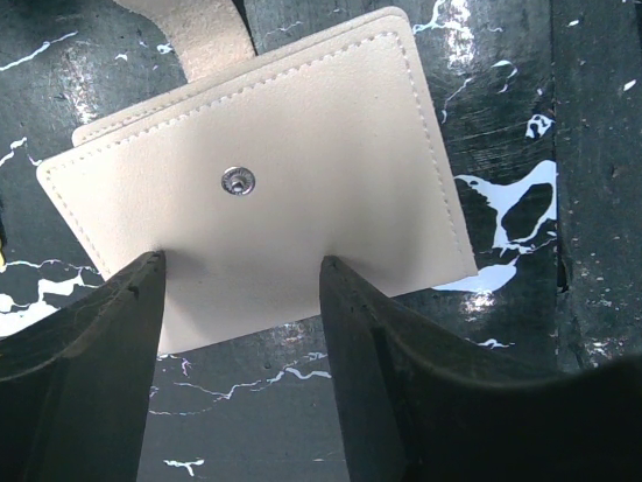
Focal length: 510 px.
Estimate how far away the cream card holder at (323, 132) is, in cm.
13.7
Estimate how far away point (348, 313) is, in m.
0.104
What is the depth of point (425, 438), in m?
0.061
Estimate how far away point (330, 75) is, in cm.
12.4
